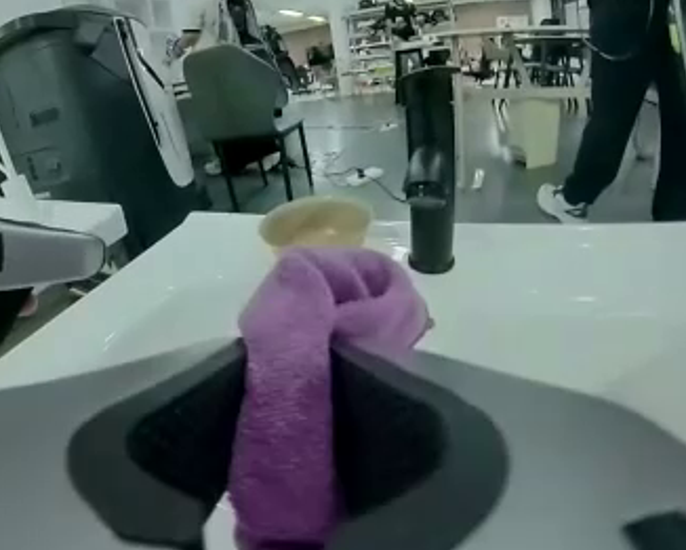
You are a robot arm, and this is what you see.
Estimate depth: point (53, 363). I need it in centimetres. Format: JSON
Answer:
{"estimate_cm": 22.8}
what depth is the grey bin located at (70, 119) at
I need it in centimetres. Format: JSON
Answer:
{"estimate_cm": 63.0}
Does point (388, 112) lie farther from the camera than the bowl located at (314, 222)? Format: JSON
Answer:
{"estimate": true}
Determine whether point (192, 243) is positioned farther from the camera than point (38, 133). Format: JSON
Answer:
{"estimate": false}
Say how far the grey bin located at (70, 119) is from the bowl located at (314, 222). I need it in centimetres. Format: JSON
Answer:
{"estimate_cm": 87.0}
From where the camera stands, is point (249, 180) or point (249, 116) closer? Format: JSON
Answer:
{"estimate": "point (249, 116)"}
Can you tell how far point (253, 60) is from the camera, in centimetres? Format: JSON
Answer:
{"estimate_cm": 94.1}
